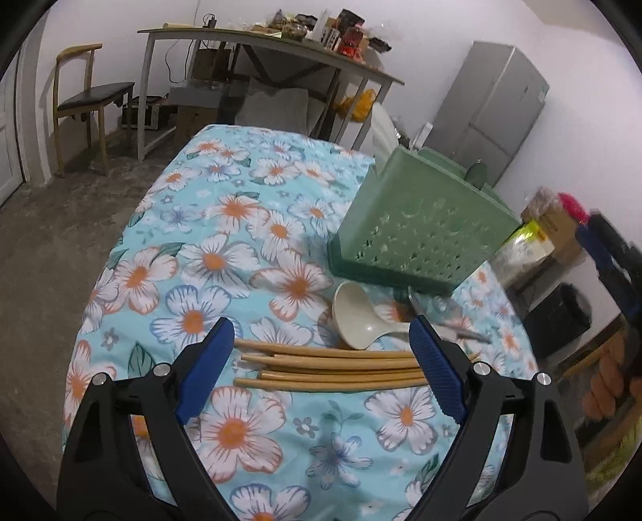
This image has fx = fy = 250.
distance from camera to point (236, 271):
19.3 cm.
dist point (478, 433) to point (473, 112):
216.8 cm.
point (211, 406) depth:
12.2 cm.
closer to camera (point (478, 433) vs point (148, 283)):
Point (478, 433).
